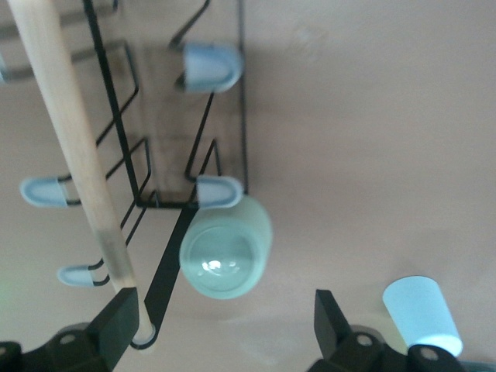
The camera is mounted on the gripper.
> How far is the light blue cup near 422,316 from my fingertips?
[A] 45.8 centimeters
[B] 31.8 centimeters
[B] 31.8 centimeters
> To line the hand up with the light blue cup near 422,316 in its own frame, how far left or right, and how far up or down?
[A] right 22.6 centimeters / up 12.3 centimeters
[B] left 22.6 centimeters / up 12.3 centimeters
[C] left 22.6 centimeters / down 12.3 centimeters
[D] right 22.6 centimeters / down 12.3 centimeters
[D] right 22.6 centimeters / down 12.3 centimeters
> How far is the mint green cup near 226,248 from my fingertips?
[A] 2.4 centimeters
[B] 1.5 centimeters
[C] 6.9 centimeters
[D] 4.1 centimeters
[D] 4.1 centimeters
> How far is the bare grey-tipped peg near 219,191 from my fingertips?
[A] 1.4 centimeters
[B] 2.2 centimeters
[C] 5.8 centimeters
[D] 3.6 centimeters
[C] 5.8 centimeters
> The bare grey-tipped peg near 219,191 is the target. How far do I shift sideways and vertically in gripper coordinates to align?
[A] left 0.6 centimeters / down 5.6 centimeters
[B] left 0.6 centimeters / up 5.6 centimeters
[B] left 0.6 centimeters / up 5.6 centimeters
